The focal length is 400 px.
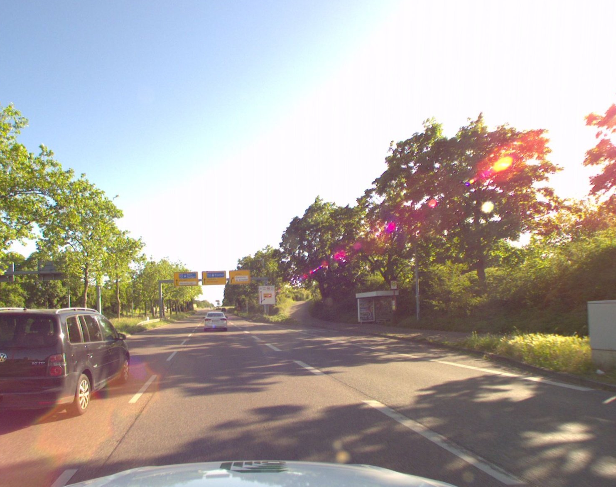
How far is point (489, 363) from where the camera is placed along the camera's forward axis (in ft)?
34.7

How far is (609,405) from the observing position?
20.3 ft

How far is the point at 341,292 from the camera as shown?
134 feet

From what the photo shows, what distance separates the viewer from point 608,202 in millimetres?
15386

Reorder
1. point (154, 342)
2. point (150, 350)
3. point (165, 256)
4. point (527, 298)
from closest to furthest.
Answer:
point (150, 350) → point (154, 342) → point (527, 298) → point (165, 256)

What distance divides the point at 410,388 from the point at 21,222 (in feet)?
63.8

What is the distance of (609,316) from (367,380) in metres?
4.93

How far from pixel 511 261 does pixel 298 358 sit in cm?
1514

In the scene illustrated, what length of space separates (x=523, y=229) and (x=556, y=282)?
25.0ft

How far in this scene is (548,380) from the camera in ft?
26.7

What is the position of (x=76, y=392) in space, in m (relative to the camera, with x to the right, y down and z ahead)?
(-3.41, 2.13, 5.24)

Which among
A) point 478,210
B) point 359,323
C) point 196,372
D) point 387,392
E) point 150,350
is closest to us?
point 387,392

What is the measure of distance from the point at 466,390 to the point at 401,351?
22.5 feet

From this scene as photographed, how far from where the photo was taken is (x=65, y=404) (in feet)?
15.7

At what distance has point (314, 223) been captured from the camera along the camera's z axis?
37.5m

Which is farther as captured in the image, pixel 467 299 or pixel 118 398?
pixel 467 299

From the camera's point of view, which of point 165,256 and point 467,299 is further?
point 165,256

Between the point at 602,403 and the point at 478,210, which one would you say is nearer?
the point at 602,403

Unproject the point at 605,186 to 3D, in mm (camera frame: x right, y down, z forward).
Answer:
(9215, -1619, 14846)

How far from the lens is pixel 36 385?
4330 millimetres

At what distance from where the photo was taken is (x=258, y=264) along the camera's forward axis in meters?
66.1

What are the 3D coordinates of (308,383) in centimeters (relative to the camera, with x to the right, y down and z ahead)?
(-2, 275, 783)

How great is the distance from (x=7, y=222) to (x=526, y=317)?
23.7 metres
